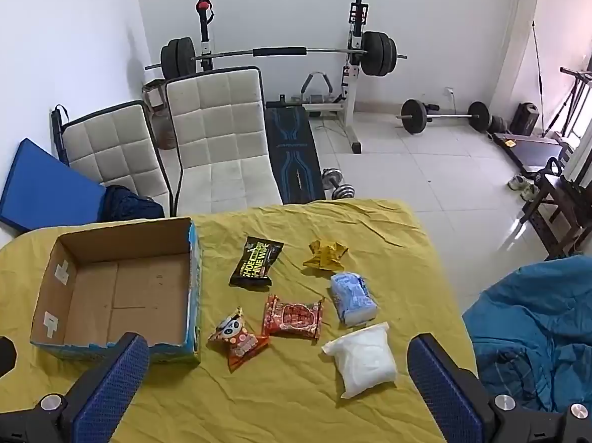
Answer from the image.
Would a robot that believes the white pouch is further left than the panda snack pack near (x=238, y=340) in this view be mistaken?
Answer:
yes
Shove the white pouch toward the panda snack pack near (x=238, y=340): does it go right or left in this picture?
Answer:
left
